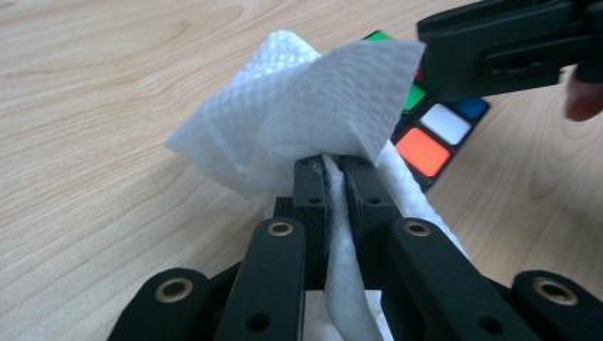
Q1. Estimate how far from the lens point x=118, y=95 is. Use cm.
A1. 15.4cm

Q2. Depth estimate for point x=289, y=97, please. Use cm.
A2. 8.1cm

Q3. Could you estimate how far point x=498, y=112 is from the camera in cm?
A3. 21.0cm

